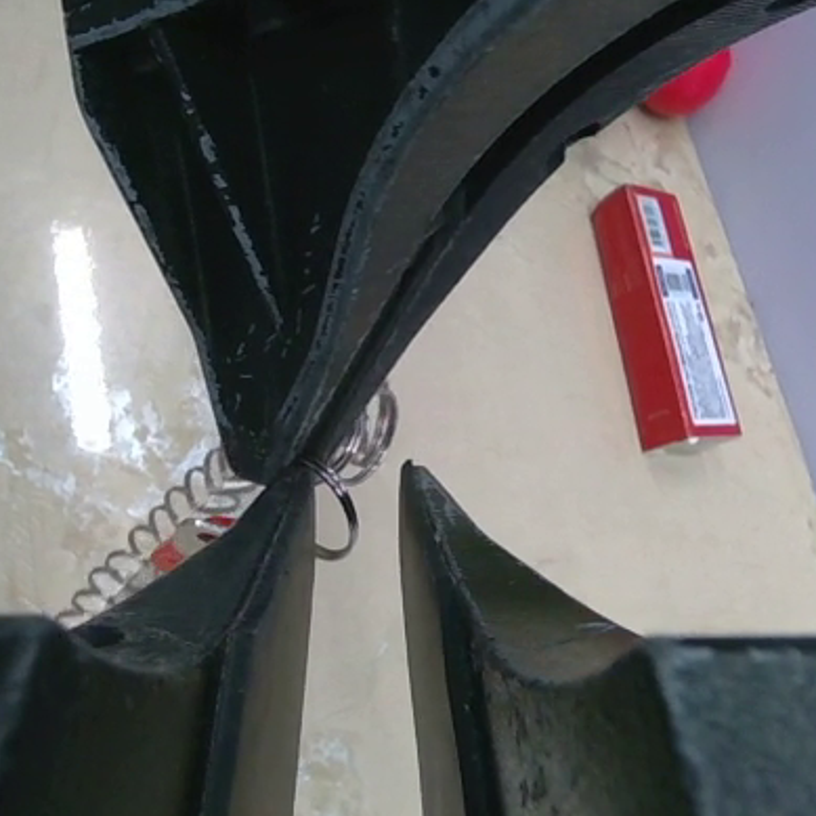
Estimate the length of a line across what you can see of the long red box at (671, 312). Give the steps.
True size ~ 6.1 cm
Opposite edges: (614, 325), (705, 305)
Size in the image = sqrt((705 - 614)**2 + (325 - 305)**2) = 93 px
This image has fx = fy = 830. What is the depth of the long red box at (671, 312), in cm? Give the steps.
Depth = focal length * true size / size in the image = 830 * 6.1 / 93 = 54.4 cm
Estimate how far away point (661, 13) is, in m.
0.09
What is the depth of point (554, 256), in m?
0.59
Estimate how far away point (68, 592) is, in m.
0.39
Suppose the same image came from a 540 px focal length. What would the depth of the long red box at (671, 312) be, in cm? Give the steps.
Depth = focal length * true size / size in the image = 540 * 6.1 / 93 = 35.4 cm
